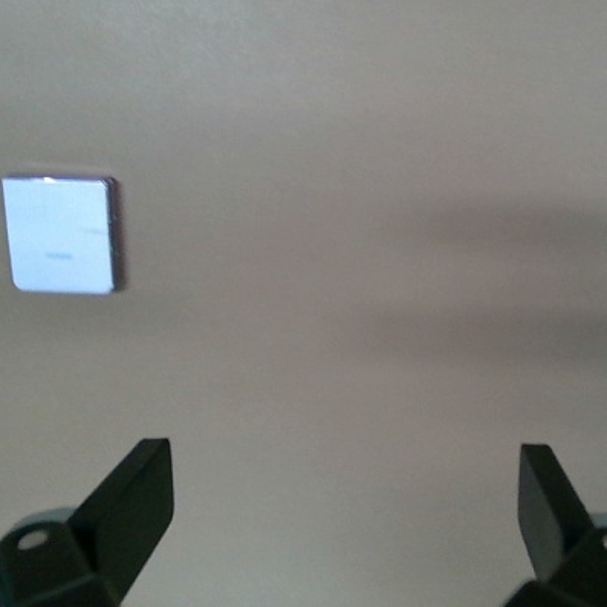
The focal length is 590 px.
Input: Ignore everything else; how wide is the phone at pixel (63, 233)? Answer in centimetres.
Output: 8.6 cm.
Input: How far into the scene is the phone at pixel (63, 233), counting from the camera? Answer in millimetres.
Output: 434 mm.
